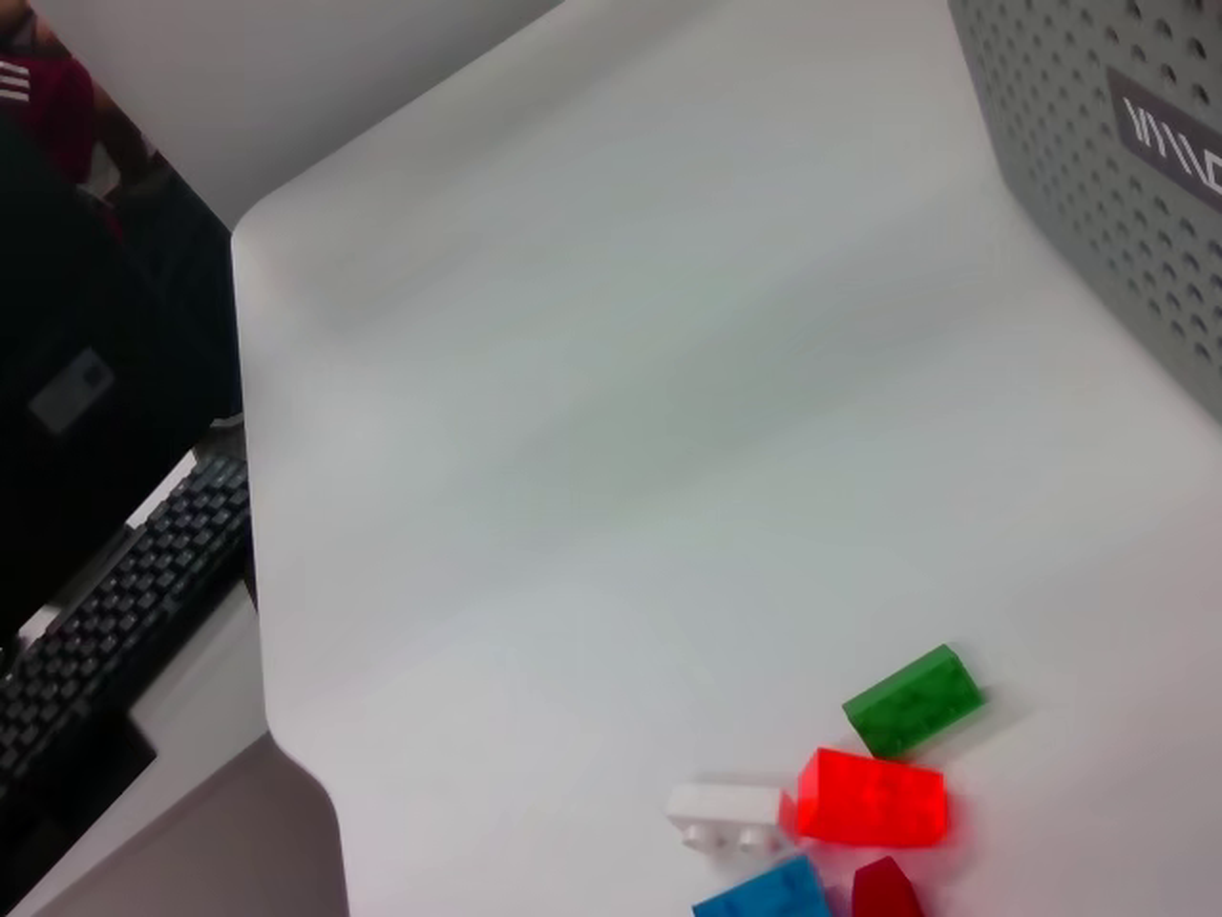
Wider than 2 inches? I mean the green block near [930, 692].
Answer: nope
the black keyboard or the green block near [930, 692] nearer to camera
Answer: I'd say the green block.
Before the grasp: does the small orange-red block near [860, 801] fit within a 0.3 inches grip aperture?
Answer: nope
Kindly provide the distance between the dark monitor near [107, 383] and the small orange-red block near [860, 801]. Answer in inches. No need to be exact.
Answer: Roughly 23 inches.
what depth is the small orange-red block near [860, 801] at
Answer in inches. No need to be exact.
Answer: Depth: 11 inches.
